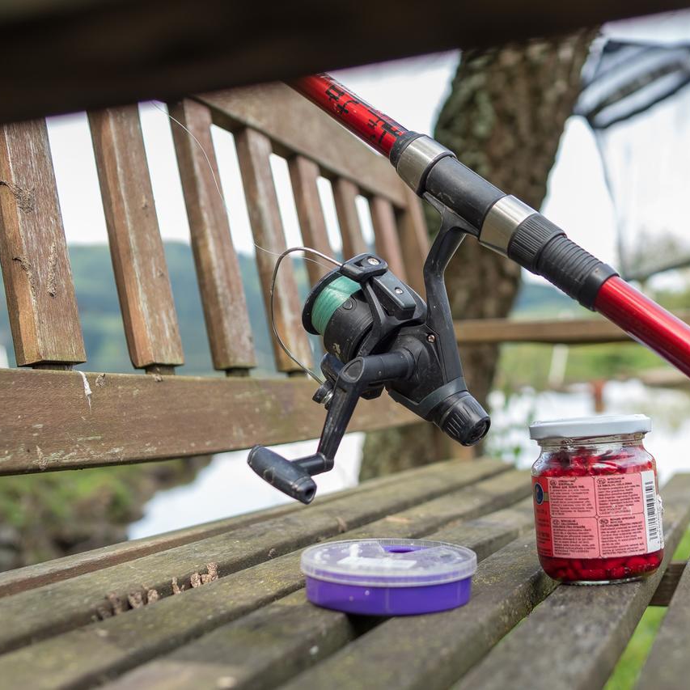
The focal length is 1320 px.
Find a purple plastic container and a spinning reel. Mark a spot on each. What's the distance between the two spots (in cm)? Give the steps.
Purple plastic container: at (388, 576), depth: about 62.7 cm
Spinning reel: at (379, 358), depth: about 68.8 cm
Gap across the image: about 10.3 cm
Depth gap = 68.8 - 62.7 = 6.1 cm
Distance = sqrt(gap across the image^2 + depth gap^2) = sqrt(10.3^2 + 6.1^2) = 12.0 cm
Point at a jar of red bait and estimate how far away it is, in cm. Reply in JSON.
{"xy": [596, 499], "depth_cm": 67.3}
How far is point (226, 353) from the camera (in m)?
0.941
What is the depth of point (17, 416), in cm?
72.0
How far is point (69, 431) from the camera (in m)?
0.753
